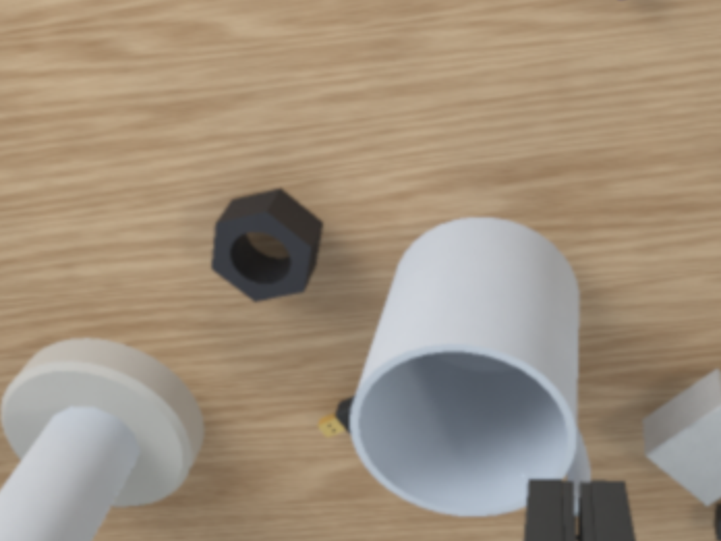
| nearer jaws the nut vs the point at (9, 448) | The nut. |
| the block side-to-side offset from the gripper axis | Right 7 centimeters. |
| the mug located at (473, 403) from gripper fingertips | 25 centimeters. |
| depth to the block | 40 centimeters. |
